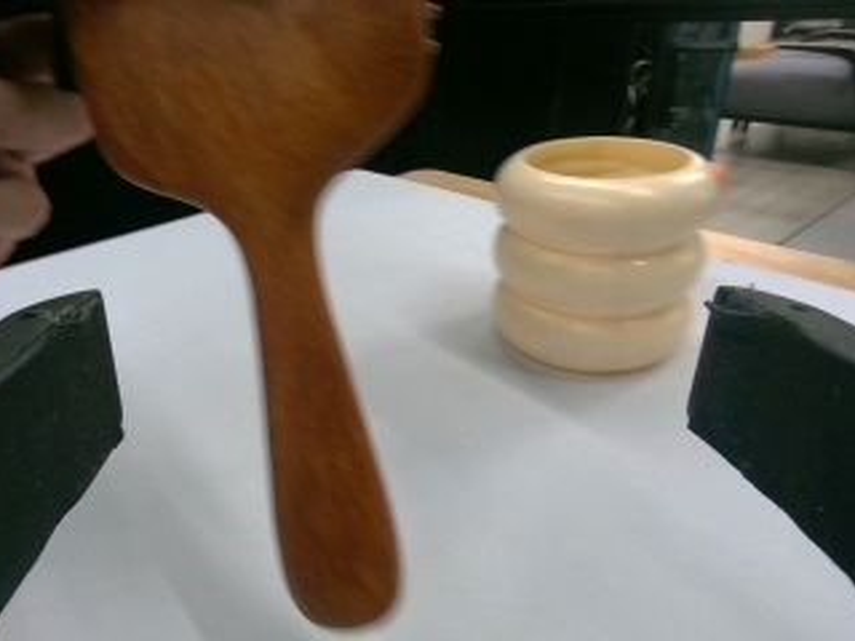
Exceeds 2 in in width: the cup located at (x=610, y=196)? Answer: Yes.
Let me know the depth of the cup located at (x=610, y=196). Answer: Depth: 24.7 cm.
